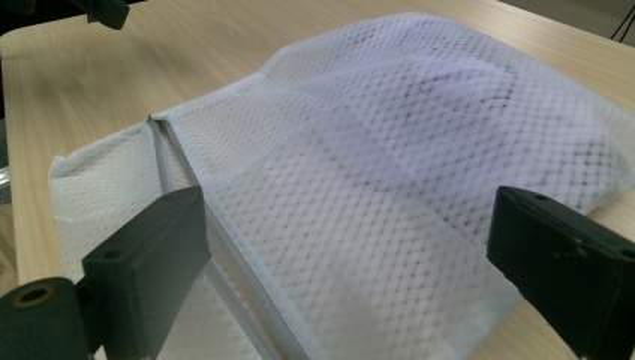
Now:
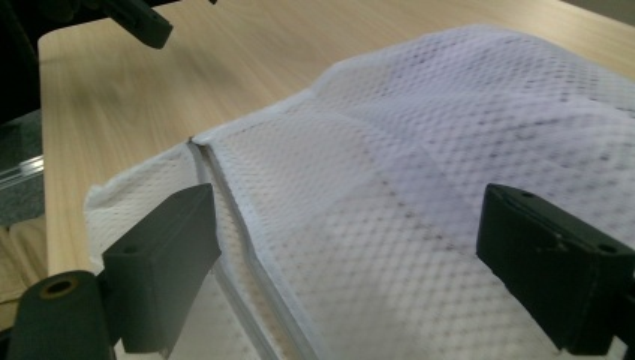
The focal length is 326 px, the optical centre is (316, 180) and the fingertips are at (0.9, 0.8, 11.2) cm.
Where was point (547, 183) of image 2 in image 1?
[443, 126]
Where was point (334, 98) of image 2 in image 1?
[281, 78]
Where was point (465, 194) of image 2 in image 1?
[379, 139]
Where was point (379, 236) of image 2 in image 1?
[308, 175]
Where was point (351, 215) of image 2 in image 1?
[284, 160]
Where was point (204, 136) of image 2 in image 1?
[162, 113]
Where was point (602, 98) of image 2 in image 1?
[486, 58]
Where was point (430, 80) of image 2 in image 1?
[362, 57]
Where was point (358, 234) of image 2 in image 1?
[290, 174]
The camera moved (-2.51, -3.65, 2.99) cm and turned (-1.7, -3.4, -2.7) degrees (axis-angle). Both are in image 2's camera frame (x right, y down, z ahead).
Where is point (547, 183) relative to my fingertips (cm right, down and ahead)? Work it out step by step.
Same point in image 1: (443, 126)
Lens distortion: small
Without the rotation = (443, 126) rotated by (1.7, 3.4, 2.7) degrees = (469, 121)
Parallax in x = 469 - 547 = -78 px
Pixels from centre = 469 - 316 = 153 px
Depth = (focal length * move right - pixels from centre * move ahead) / parallax = (326 * (-2.51) - 153 * 2.99) / (-78) = (-818.26 - 457.47) / (-78) = -1275.73 / (-78) = 16.4 cm
Right of the camera ~ 11.8 cm
Down from the camera ~ 0.1 cm
From the fingertips = (right, down, depth) - fingertips = (11.8, 0.1, 16.4) - (0.9, 0.8, 11.2) = (10.9, -0.7, 5.2) cm
Between the fingers? no
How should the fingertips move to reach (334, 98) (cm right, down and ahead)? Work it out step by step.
Same point in image 1: (281, 78)
Lens distortion: small
Without the rotation = (281, 78) rotated by (1.7, 3.4, 2.7) degrees = (305, 67)
Parallax in y = 67 - 98 = -31 px
Pixels from centre = 67 - 180 = -113 px
Depth = (focal length * move down - pixels from centre * move ahead) / parallax = (326 * (-3.65) - (-113) * 2.99) / (-31) = (-1189.9 - (-337.87)) / (-31) = -852.03 / (-31) = 27.5 cm
Right of the camera = (x - centre x) * depth / focal length = (334 - 316) * 27.5 / 326 = 1.5 cm
Down from the camera = (y - centre y) * depth / focal length = (98 - 180) * 27.5 / 326 = -6.9 cm
From the fingertips = (right, down, depth) - fingertips = (1.5, -6.9, 27.5) - (0.9, 0.8, 11.2) = (0.6, -7.7, 16.3) cm
Between the fingers? no
